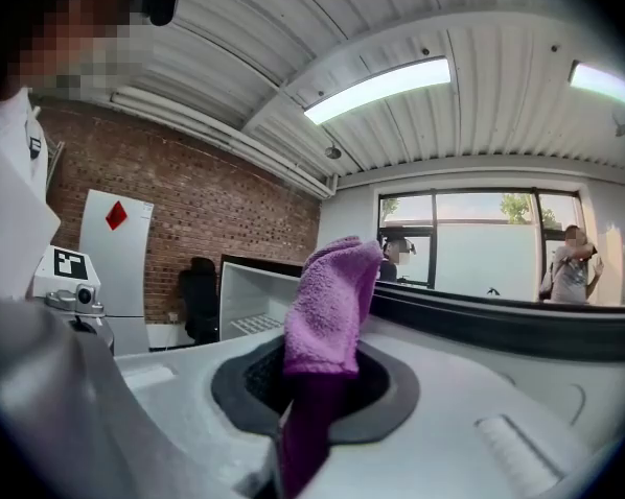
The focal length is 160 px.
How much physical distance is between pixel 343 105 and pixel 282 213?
1662 mm

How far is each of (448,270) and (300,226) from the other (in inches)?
93.65

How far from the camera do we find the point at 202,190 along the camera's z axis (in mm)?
1499

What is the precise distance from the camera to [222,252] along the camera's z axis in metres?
1.718

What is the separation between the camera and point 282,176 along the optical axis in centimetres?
219.8

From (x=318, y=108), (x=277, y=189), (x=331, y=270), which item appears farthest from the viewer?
(x=277, y=189)

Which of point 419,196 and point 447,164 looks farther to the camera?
point 419,196

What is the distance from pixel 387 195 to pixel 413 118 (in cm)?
136.9

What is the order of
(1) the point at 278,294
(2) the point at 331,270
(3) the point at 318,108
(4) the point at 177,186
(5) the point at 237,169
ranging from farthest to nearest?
(5) the point at 237,169 > (4) the point at 177,186 > (3) the point at 318,108 > (1) the point at 278,294 > (2) the point at 331,270

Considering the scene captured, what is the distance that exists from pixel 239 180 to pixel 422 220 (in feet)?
8.658

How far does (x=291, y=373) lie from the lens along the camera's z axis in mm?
68

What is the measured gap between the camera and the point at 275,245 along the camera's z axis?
7.493 feet

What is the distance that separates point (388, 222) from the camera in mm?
2441

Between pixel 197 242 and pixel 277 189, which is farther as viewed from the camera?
pixel 277 189

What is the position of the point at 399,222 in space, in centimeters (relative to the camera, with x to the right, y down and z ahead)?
(139.7, -43.0, 231.6)

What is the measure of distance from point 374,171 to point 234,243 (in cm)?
230.2

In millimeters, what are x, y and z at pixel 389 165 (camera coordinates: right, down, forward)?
(1164, -1287, 2095)

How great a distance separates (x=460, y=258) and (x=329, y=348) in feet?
8.489

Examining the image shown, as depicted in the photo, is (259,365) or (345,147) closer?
(259,365)

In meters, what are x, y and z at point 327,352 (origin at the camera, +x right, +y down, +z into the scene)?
(0.007, 0.052, 0.071)

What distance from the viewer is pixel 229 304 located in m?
0.447

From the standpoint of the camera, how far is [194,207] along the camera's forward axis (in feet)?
4.787

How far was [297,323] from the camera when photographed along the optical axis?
0.269 ft
